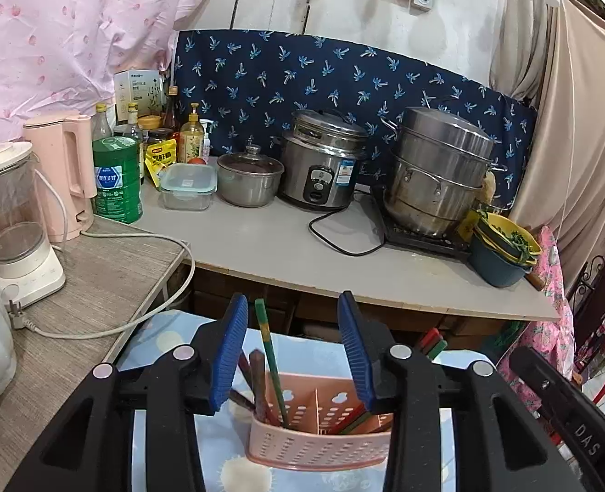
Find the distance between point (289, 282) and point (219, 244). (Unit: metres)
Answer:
Just about 0.174m.
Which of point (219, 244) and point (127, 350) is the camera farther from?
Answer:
point (219, 244)
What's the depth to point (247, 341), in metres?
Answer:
The depth is 0.439m.
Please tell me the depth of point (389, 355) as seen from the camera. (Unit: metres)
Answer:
Looks like 0.077m.
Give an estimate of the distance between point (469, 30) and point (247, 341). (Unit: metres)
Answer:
Somewhere around 1.322m.
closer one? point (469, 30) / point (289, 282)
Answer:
It's point (289, 282).
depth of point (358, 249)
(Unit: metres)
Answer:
The depth is 0.683m.
